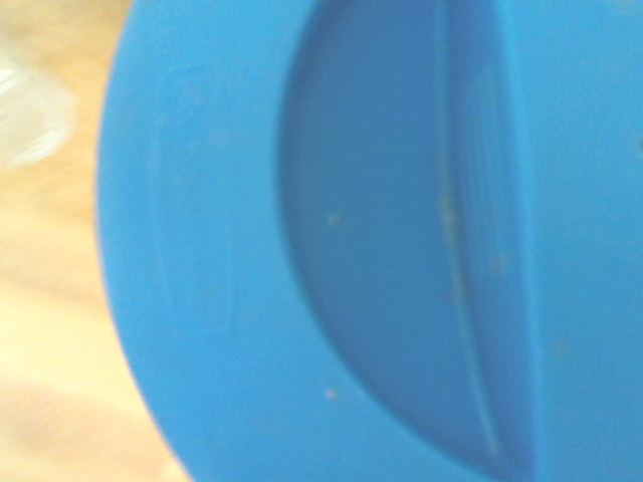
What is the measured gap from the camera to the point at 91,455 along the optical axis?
40.3 centimetres

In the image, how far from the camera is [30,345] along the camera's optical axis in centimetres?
40.7

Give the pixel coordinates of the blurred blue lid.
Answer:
(352, 242)

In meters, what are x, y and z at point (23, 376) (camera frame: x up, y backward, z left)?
(-0.092, -0.404, 0.197)

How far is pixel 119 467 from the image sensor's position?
40.2 centimetres

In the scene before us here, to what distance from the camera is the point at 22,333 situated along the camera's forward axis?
407mm

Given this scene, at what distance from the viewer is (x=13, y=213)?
417 mm

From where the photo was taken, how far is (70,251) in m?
0.42

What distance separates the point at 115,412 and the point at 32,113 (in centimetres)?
21.1

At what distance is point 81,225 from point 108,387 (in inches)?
4.34

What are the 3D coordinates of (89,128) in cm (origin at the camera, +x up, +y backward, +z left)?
(7.5, -42.7, 16.2)

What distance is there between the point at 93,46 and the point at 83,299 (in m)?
0.18

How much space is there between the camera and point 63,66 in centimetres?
43.1

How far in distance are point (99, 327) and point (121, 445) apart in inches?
3.08

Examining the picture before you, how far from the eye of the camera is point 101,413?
40.4cm
